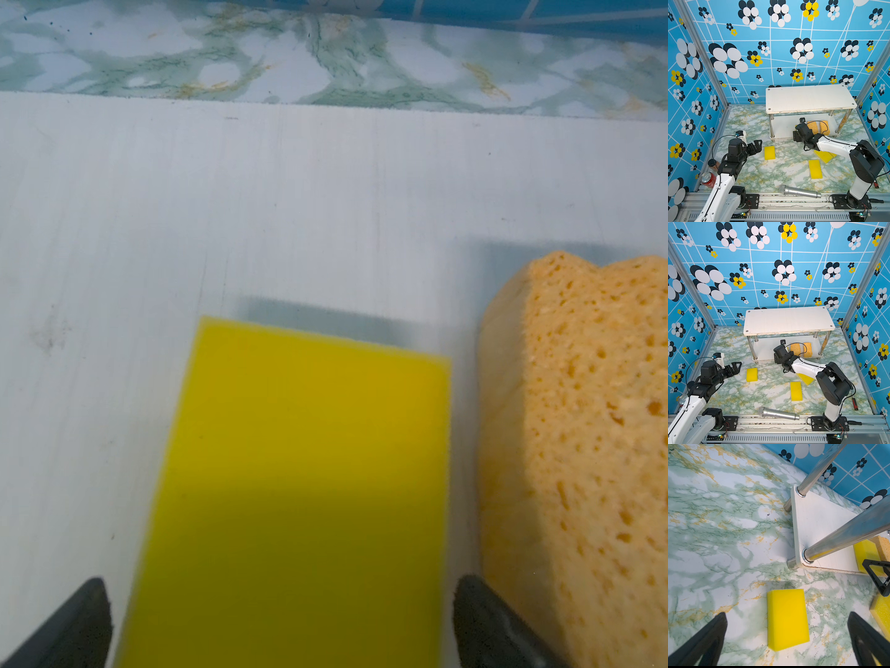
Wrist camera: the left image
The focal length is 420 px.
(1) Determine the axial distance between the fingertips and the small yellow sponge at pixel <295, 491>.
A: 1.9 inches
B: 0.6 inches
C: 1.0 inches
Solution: B
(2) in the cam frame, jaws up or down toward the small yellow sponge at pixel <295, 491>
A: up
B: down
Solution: A
